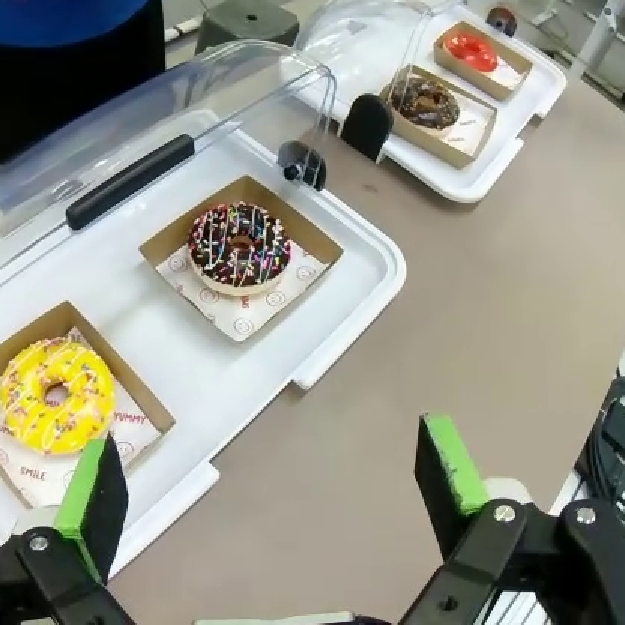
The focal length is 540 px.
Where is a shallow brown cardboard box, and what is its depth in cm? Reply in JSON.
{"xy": [59, 320], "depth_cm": 44.0}
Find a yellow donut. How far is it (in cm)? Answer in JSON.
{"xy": [62, 428], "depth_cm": 38.1}
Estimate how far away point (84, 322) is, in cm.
43.6
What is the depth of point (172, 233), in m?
0.496
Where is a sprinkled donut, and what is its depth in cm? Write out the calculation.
Pixel: (239, 245)
Edges: (190, 257), (289, 241)
Size in pixels = sqrt((289 - 190)^2 + (257 - 241)^2) = 100 px
Actual size: about 9.0 cm
Depth = focal length * actual size / size in pixels = 540 * 9.0 / 100 = 48.6 cm
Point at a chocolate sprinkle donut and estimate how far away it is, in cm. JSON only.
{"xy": [425, 102], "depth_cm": 65.4}
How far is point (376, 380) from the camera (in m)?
0.474
